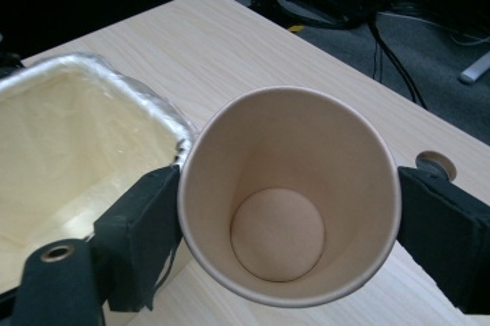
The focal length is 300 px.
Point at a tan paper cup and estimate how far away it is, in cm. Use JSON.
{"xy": [290, 204], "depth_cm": 16.7}
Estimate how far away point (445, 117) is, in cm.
131.2
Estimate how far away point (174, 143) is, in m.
0.203
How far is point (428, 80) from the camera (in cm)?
144.7
